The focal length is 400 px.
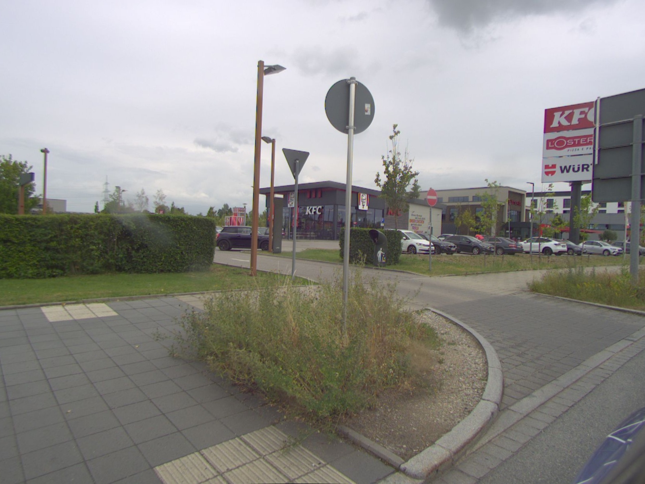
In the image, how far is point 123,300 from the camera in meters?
6.60

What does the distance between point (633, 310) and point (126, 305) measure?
9750 mm

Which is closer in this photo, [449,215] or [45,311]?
[45,311]

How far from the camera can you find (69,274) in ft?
29.8

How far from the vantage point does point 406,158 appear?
17.7 m

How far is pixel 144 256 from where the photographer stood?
10.1 meters

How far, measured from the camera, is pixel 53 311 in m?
5.61

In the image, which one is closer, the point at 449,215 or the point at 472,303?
the point at 472,303

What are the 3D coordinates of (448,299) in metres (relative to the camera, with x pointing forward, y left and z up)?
(8.86, -2.71, -1.19)

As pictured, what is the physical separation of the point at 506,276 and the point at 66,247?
1317 cm

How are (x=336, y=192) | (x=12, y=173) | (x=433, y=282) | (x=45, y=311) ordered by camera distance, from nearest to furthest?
(x=45, y=311) < (x=433, y=282) < (x=12, y=173) < (x=336, y=192)

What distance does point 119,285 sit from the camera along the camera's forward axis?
7895 millimetres

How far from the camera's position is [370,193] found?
5016 centimetres

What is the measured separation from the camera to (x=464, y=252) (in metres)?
33.0

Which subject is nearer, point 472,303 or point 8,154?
point 472,303

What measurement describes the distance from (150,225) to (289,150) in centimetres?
401

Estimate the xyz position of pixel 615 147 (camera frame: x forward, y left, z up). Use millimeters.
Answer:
(14144, -9910, 3105)

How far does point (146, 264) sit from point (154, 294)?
341cm

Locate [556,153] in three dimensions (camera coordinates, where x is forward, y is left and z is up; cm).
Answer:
(5943, -3345, 1221)

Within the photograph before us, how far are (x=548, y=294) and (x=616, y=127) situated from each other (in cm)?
773

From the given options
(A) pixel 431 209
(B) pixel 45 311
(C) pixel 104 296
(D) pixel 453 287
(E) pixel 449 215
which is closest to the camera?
(B) pixel 45 311

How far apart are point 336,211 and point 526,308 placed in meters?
38.7

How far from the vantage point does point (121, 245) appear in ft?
32.4
